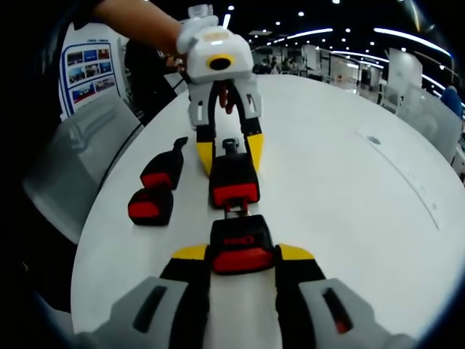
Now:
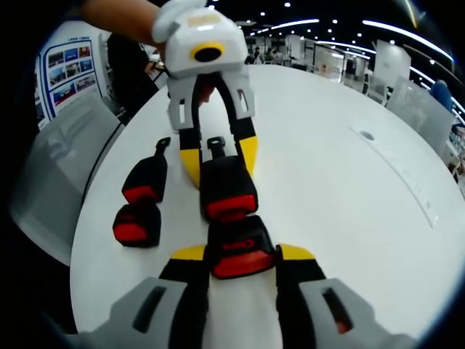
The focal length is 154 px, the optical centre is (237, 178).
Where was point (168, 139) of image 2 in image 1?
[186, 138]
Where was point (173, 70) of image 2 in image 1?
[193, 76]
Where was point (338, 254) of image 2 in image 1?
[337, 244]
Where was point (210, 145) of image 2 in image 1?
[225, 145]
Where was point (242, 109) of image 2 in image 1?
[250, 110]
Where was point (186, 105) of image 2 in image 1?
[203, 106]
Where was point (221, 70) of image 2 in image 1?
[233, 78]
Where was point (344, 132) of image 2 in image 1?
[351, 137]
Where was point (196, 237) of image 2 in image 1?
[203, 219]
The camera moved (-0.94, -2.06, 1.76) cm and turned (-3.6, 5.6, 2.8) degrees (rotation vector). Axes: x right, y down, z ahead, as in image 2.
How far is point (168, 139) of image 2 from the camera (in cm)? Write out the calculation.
Same point in image 1: (186, 138)
Lens distortion: too large to triangulate
Estimated depth: about 25.8 cm
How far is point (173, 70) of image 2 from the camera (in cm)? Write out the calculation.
Same point in image 1: (193, 76)
Lens distortion: too large to triangulate
Estimated depth: about 10.4 cm
